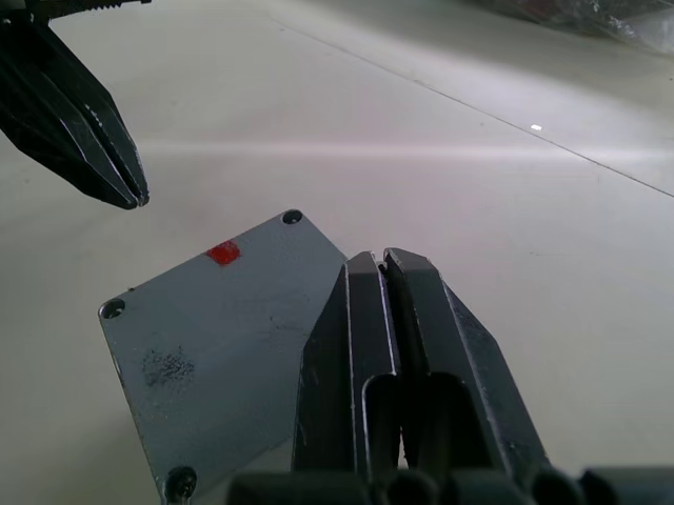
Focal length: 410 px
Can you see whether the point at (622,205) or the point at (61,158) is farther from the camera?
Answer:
The point at (622,205)
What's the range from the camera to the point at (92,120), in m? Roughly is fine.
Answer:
0.15 metres
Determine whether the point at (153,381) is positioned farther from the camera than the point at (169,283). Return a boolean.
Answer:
False
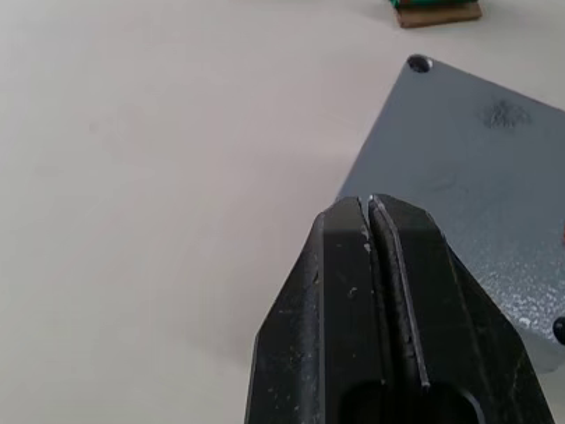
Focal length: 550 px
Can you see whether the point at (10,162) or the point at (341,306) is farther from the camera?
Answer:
The point at (10,162)
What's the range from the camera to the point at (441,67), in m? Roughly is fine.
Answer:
0.18 metres
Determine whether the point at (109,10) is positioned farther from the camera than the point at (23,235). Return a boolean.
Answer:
True
